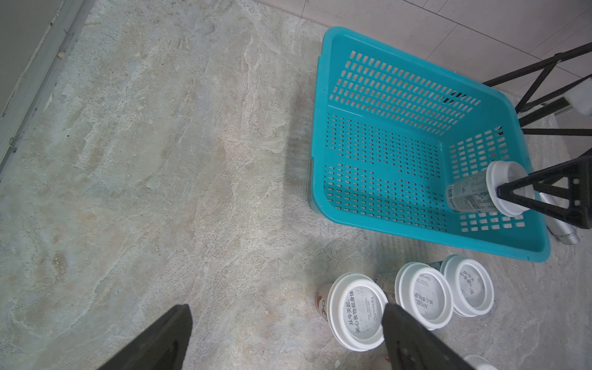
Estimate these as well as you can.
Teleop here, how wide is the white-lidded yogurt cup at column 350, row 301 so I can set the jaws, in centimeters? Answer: Probably around 6.9 cm.
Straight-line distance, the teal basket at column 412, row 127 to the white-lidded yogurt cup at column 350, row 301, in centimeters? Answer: 33.7 cm or so.
